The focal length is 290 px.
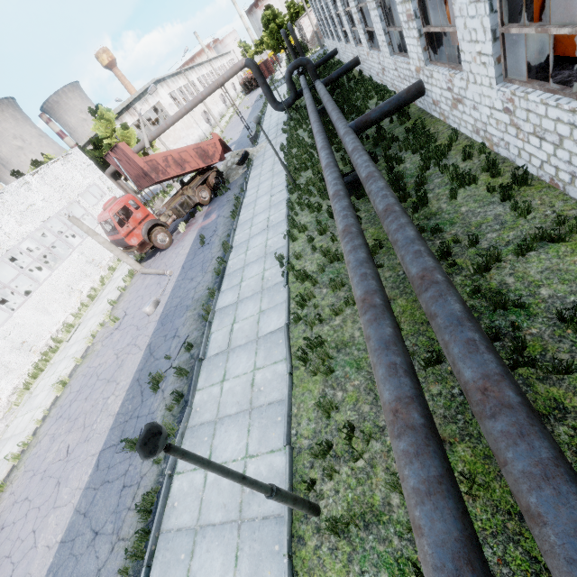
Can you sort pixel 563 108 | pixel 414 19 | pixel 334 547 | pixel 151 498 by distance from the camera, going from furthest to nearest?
1. pixel 414 19
2. pixel 151 498
3. pixel 563 108
4. pixel 334 547

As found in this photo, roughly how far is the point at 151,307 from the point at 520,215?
13.3 m

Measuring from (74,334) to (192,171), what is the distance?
1317 cm

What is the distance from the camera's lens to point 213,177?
20406mm

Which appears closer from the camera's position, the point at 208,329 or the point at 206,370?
the point at 206,370

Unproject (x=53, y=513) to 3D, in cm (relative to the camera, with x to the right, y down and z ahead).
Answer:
(-633, 606, 777)

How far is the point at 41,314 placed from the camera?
17859 millimetres

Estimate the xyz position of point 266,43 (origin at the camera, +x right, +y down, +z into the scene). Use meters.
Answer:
(-3.85, -42.66, 50.28)

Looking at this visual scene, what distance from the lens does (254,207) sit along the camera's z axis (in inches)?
591

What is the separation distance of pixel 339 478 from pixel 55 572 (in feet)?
23.3

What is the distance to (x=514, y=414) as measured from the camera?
118 inches

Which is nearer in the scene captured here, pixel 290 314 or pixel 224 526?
pixel 224 526

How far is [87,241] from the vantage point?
22688 millimetres

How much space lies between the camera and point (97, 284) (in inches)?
825

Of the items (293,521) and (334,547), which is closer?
(334,547)

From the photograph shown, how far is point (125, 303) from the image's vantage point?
15945 mm

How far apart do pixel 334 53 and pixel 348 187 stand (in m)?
28.3

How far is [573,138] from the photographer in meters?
5.07

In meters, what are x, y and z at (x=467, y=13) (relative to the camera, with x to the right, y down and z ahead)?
(3.99, -6.12, 6.43)

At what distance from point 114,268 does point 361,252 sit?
21.5 meters

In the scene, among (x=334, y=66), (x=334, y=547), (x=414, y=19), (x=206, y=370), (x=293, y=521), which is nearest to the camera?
(x=334, y=547)

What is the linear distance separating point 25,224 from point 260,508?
77.1 ft

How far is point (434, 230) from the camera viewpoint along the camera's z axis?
275 inches
